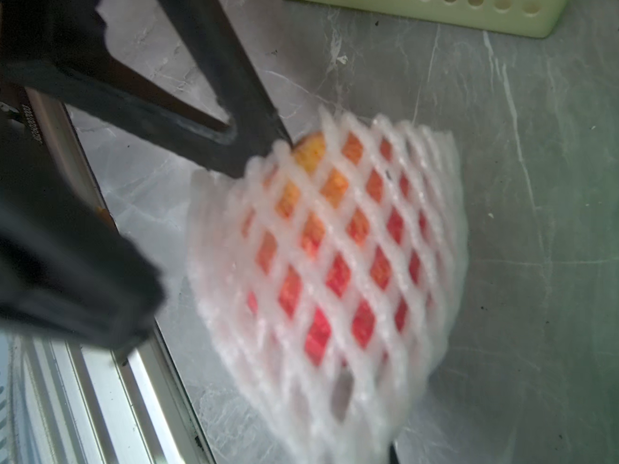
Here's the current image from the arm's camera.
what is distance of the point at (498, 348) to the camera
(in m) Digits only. 0.147
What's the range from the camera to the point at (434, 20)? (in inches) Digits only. 7.3
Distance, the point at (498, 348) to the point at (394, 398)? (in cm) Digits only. 11.5
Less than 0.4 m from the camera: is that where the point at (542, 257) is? yes
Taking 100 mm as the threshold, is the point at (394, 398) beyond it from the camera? no
